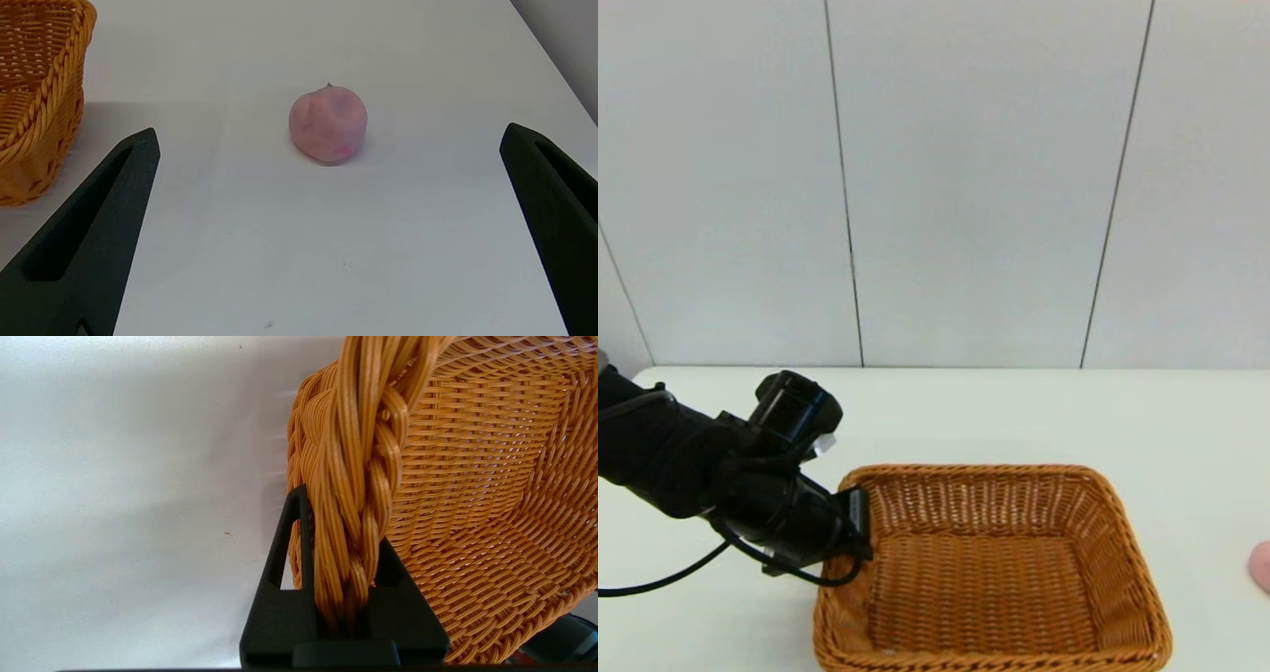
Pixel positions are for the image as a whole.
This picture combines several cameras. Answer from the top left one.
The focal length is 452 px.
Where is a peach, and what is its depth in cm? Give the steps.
Position in the image: (326, 124)
Endpoints: (320, 164), (335, 86)
Apparent span = sqrt((335 - 320)^2 + (164 - 86)^2) = 79 px
Physical span ≈ 6.7 cm
Depth = focal length * physical span / apparent span = 452 * 6.7 / 79 = 38.3 cm
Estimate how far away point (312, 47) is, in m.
0.528
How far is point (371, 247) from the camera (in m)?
0.332
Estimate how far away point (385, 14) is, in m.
0.580
